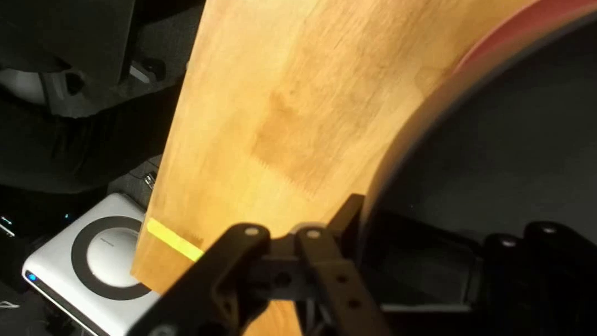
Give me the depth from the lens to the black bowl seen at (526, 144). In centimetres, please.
Around 15.3 cm.
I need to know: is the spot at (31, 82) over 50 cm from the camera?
Yes.
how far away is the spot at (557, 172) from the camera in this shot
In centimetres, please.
Around 15.7 cm.
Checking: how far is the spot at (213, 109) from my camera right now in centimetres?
Around 34.5 cm.
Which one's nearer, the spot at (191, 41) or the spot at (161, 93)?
The spot at (161, 93).
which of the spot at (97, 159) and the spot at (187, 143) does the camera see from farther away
The spot at (97, 159).
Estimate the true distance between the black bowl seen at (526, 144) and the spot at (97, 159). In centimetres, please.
Around 84.9 cm.
